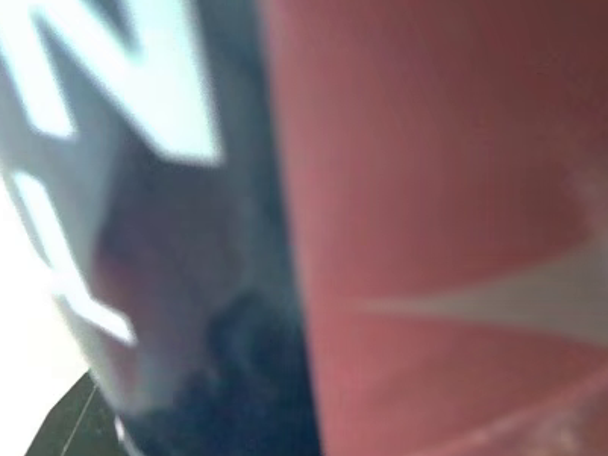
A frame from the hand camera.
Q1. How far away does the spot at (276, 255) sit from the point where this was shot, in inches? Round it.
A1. ~2 inches

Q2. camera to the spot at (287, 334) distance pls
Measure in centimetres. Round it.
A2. ~5 centimetres

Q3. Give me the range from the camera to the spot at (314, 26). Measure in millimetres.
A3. ~38 millimetres

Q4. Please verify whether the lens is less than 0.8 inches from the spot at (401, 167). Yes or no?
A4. No

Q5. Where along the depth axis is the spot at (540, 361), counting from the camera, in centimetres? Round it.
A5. ~5 centimetres

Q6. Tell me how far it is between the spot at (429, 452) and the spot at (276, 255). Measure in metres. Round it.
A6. ~0.02 metres

